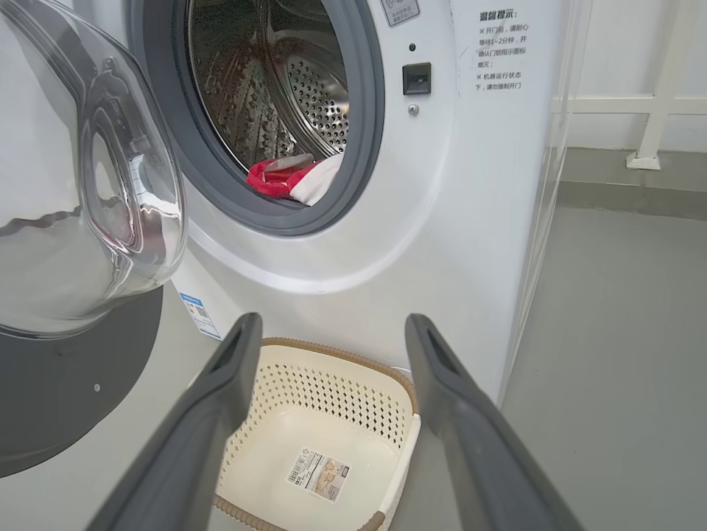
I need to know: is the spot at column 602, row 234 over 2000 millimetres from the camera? no
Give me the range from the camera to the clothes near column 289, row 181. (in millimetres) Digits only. 494
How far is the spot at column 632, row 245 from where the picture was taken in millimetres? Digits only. 795
